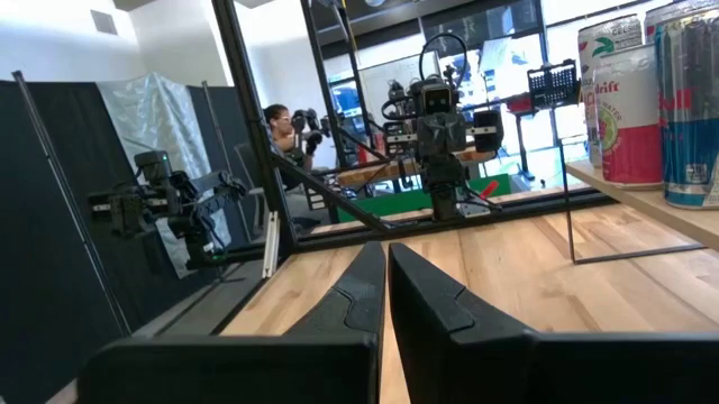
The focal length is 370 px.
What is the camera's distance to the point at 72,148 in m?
2.337

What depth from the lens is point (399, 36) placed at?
3824mm

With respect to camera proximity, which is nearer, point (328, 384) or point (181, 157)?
point (328, 384)

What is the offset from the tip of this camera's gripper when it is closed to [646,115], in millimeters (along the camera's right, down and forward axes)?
(228, -89, 188)

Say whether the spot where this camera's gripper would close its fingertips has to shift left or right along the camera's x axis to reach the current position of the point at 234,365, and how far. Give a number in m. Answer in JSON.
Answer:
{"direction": "left", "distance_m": 0.022}

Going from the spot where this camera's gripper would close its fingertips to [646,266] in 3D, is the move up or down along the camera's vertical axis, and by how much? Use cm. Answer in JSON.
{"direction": "down", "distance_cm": 6.6}

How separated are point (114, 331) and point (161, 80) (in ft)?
6.382

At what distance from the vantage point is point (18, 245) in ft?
6.589

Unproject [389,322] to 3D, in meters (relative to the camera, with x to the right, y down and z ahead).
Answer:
(0.042, 0.158, 0.475)

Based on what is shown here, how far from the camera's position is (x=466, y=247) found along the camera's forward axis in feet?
2.155

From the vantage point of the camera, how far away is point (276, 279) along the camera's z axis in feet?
2.361

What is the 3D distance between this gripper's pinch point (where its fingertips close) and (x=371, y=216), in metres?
0.684

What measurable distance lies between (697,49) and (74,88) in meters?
3.096

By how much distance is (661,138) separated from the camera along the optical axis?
0.275 metres

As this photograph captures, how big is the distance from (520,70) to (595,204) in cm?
350.9

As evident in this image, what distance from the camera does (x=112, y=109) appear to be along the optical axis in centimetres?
262.9

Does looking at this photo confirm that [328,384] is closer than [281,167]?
Yes

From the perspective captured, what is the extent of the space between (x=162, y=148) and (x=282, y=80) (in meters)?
1.500

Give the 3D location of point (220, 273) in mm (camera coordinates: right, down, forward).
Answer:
(-342, 181, 915)

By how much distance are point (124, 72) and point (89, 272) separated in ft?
6.115

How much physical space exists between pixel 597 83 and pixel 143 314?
3157 mm

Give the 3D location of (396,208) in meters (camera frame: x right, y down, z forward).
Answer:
(0.190, 0.034, 1.796)

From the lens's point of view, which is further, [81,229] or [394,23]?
[394,23]

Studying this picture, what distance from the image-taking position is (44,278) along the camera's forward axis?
210.5 cm

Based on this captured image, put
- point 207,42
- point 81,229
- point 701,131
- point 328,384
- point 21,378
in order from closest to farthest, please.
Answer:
point 328,384 → point 701,131 → point 21,378 → point 81,229 → point 207,42

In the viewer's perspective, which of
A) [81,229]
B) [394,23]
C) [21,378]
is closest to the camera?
[21,378]

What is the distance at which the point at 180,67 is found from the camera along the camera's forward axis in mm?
3442
